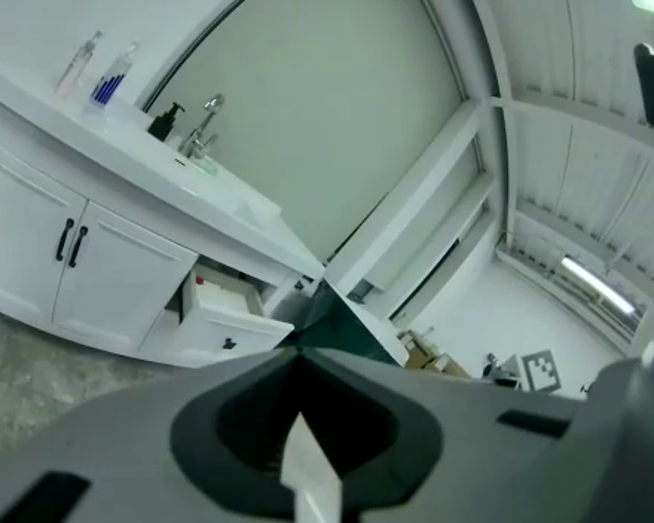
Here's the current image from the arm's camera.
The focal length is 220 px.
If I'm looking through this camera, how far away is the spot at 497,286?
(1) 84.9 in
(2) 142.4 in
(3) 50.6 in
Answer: (2) 142.4 in
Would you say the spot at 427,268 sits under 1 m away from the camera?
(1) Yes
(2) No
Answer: (2) No
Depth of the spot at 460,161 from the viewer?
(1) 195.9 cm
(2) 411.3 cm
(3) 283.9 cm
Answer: (1) 195.9 cm
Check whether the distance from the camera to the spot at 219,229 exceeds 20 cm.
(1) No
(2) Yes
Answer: (2) Yes
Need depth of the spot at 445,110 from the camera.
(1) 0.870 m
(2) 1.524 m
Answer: (2) 1.524 m
